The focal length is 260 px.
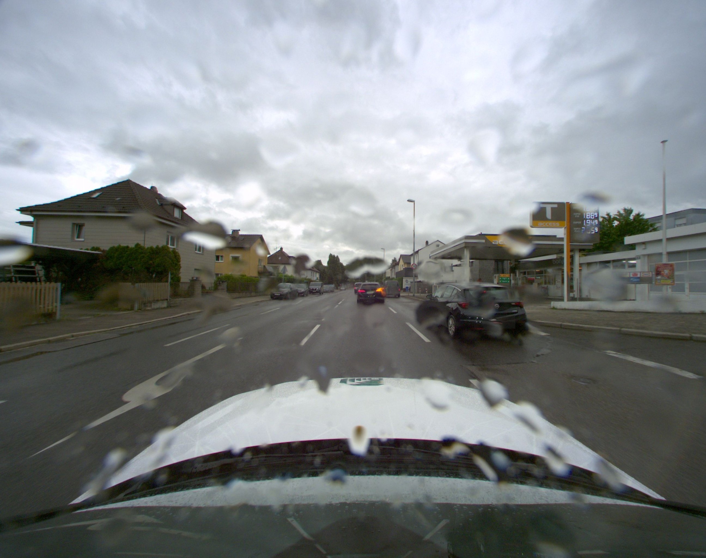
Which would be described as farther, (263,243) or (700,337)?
(263,243)

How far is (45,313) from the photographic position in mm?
8508

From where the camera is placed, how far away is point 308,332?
25.6 feet

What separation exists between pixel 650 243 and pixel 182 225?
1366 inches

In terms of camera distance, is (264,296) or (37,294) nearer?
(37,294)

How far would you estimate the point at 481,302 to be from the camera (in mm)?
6085

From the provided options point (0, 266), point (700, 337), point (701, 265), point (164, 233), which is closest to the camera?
point (700, 337)

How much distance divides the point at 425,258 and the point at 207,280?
1813 inches

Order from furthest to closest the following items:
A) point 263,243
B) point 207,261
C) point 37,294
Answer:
point 263,243 → point 207,261 → point 37,294

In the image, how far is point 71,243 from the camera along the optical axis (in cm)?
1954

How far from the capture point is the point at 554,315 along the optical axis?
964 centimetres

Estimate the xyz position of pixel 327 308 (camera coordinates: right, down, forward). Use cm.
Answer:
(-171, 171, 1496)

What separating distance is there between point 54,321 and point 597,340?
15749 millimetres

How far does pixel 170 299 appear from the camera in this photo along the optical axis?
14.2 m

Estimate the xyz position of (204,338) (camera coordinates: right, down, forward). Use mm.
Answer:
(-4121, 1610, 7103)

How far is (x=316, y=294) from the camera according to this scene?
39651mm

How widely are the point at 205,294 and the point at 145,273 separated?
527 cm

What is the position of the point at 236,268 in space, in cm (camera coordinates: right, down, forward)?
(-1855, -132, 4018)

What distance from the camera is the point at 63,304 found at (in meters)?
8.96

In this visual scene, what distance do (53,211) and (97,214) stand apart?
124 inches

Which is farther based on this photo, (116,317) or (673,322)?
(116,317)

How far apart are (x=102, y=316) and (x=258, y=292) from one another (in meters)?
16.1

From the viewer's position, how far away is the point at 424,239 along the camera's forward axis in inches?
1083
